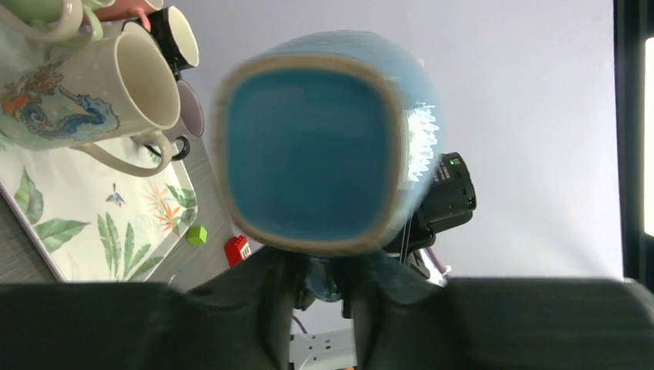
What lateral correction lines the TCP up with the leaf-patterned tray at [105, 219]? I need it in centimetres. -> 27.0 centimetres left to line up with the leaf-patterned tray at [105, 219].
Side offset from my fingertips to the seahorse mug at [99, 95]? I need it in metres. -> It comes to 0.191 metres left.
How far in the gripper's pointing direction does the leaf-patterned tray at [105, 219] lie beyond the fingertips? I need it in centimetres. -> 14.8 centimetres or so.
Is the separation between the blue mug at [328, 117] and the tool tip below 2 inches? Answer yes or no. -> no
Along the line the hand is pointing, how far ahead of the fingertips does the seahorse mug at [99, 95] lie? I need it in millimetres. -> About 157 millimetres, forward only.
